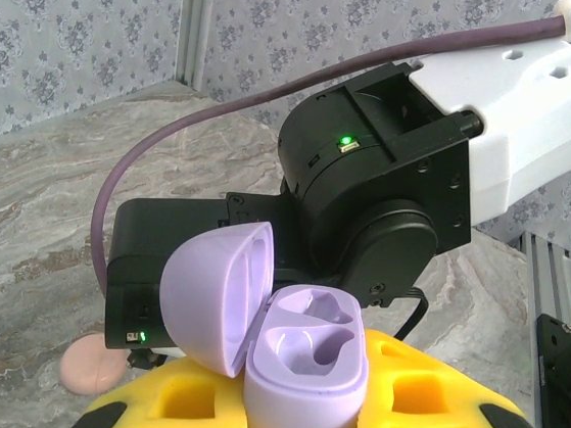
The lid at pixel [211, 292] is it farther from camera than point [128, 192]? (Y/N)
N
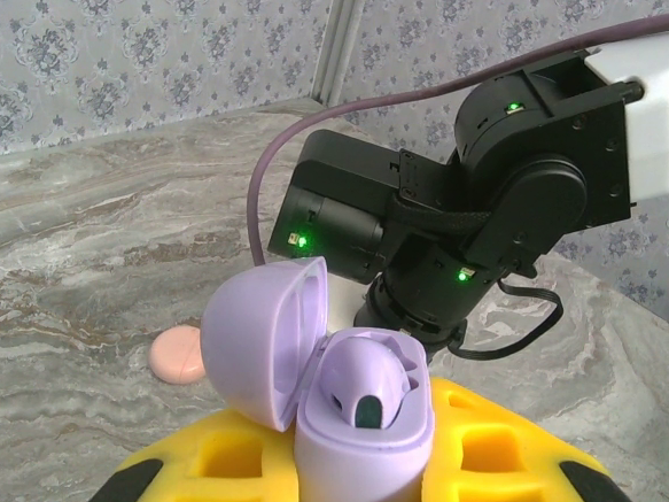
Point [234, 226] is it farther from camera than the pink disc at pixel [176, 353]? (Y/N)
Y
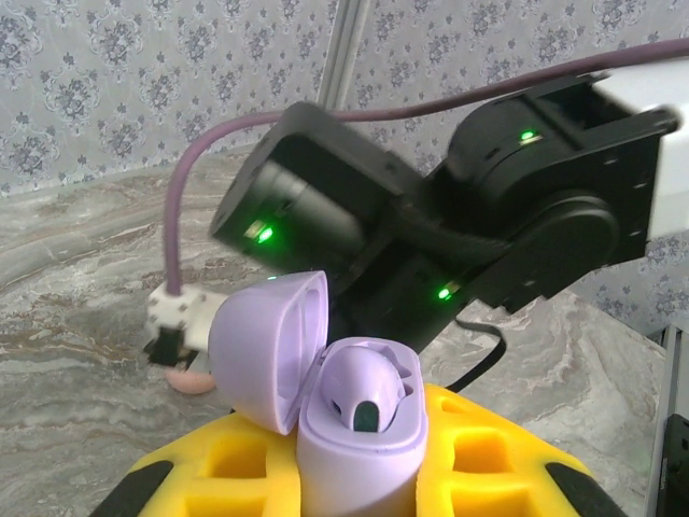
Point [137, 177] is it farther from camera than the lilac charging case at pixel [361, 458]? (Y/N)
Y
